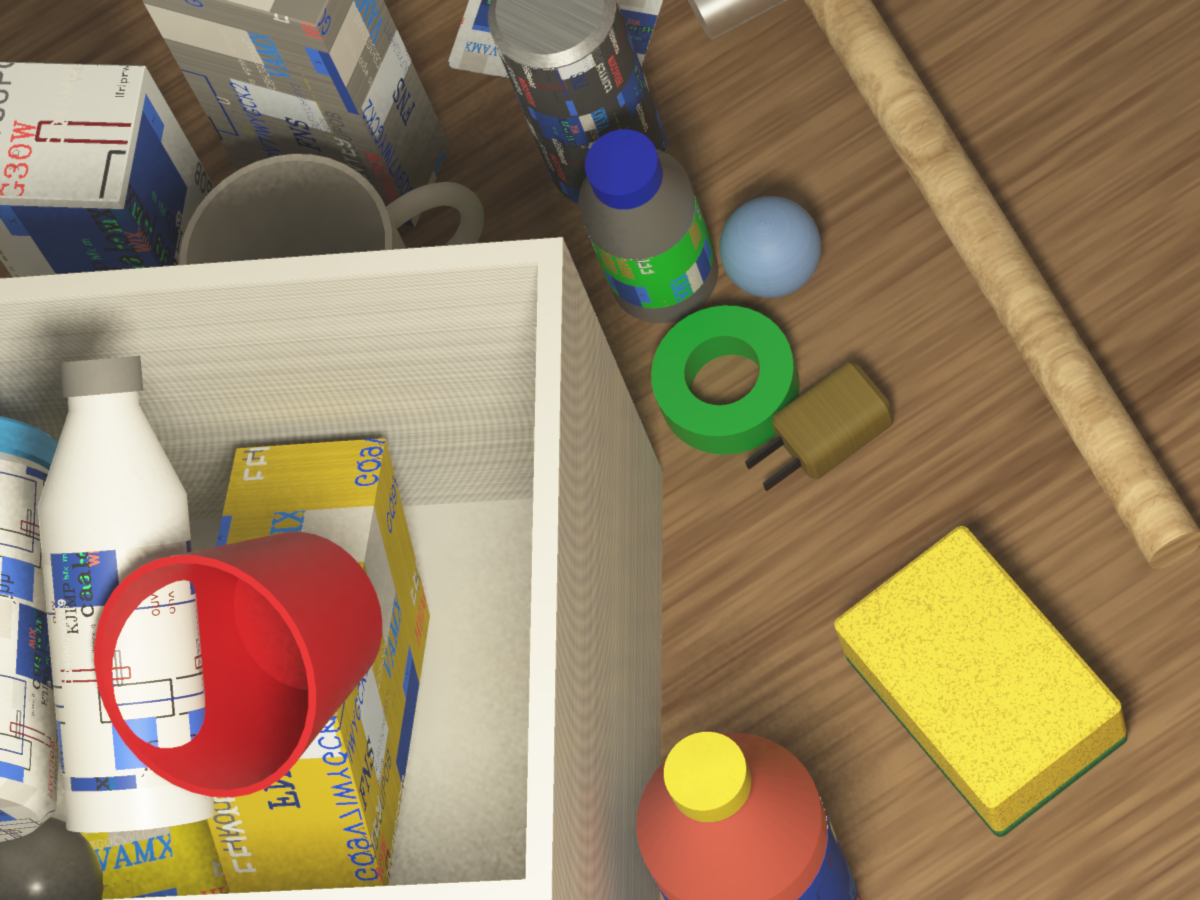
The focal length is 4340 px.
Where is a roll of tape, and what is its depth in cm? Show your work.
Pixel: (710, 344)
Endpoints: (702, 310), (748, 450)
Size in pixels = √((748 - 702)² + (450 - 310)²) = 147 px
Actual size ≈ 6.3 cm
Depth = focal length · actual size / size in pixels = 4340 · 6.3 / 147 = 186.0 cm
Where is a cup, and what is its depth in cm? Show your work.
Pixel: (254, 655)
Endpoints: (101, 698), (381, 639)
Size in pixels = √((381 - 101)² + (698 - 639)²) = 286 px
Actual size ≈ 10.6 cm
Depth = focal length · actual size / size in pixels = 4340 · 10.6 / 286 = 160.9 cm
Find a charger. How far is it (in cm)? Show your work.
Pixel: (827, 424)
Endpoints: (794, 401), (839, 463)
Size in pixels = √((839 - 794)² + (463 - 401)²) = 77 px
Actual size ≈ 3.2 cm
Depth = focal length · actual size / size in pixels = 4340 · 3.2 / 77 = 180.4 cm
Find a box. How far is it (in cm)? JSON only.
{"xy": [91, 170], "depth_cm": 177.7}
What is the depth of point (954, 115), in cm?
185.9
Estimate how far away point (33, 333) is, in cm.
167.9
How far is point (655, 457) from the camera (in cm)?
179.9
